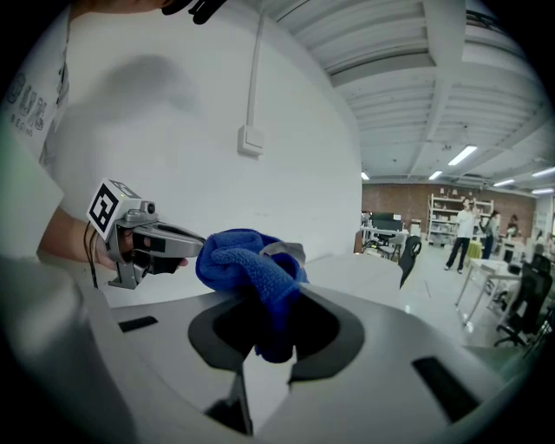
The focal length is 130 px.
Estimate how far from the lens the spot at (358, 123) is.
175.5 centimeters
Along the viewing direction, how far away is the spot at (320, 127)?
78.9 centimeters
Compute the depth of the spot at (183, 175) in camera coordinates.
30.0 centimeters
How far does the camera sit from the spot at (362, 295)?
44.4 centimeters
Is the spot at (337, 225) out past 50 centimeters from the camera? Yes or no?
yes
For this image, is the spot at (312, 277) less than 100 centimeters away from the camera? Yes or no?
yes
